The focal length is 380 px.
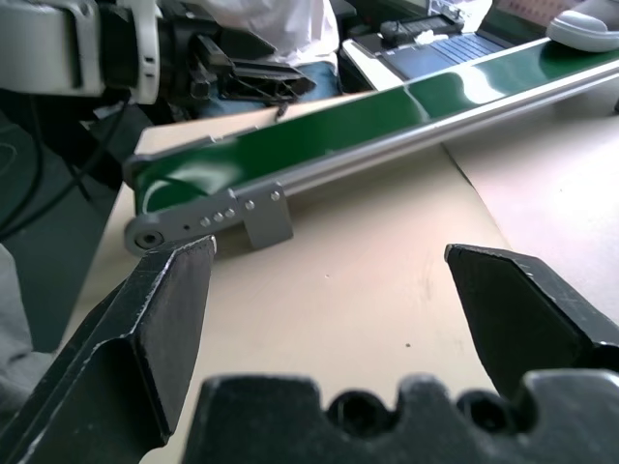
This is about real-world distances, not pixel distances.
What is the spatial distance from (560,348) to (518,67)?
1.446 feet

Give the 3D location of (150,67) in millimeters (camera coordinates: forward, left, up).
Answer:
(289, 118, 125)

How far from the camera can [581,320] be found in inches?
2.42

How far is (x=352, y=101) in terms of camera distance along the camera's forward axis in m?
0.381

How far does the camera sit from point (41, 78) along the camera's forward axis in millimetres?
250

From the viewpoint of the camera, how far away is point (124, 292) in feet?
0.216

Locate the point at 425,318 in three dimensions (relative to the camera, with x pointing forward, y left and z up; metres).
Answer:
(0.286, -0.089, -0.065)

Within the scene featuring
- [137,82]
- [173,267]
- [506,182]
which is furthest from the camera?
[506,182]

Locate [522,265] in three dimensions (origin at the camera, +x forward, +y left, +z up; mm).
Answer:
(74, -42, -7)

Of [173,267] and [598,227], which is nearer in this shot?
[173,267]

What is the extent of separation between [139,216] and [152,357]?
0.792 feet

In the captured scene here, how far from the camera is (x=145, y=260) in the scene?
0.243ft

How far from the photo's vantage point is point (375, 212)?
0.373 metres

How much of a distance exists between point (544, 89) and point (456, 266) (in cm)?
37.4

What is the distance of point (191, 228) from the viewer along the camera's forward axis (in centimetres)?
29.7

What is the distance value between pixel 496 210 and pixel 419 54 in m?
0.366

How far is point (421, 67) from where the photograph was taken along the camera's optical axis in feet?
1.889

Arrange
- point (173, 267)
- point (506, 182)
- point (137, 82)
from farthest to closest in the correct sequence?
point (506, 182) > point (137, 82) > point (173, 267)

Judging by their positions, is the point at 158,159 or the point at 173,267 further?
the point at 158,159

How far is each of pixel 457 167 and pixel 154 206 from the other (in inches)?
12.07

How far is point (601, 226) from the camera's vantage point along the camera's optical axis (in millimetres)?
332

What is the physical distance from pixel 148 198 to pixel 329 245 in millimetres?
158

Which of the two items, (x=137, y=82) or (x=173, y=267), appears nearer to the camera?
(x=173, y=267)
